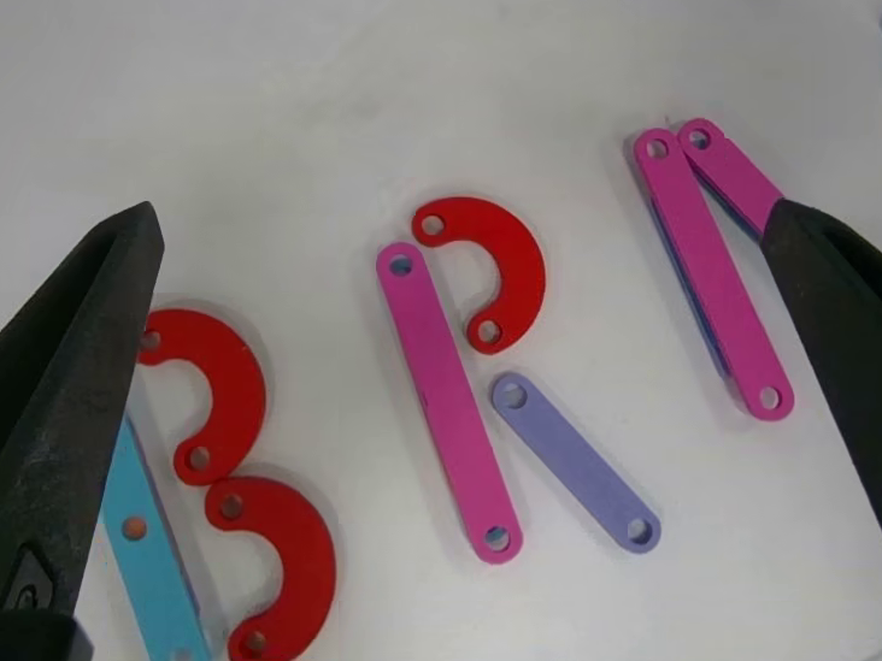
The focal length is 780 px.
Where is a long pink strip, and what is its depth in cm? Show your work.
Location: (681, 205)
Endpoints: (646, 132), (777, 419)
Size in the image = sqrt((777 - 646)^2 + (419 - 132)^2) = 315 px
Actual size: about 13.0 cm
Distance from the camera = focal length * actual size / size in the image = 780 * 13.0 / 315 = 32.2 cm
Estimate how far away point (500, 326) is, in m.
0.320
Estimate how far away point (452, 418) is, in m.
0.304
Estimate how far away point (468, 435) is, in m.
0.303
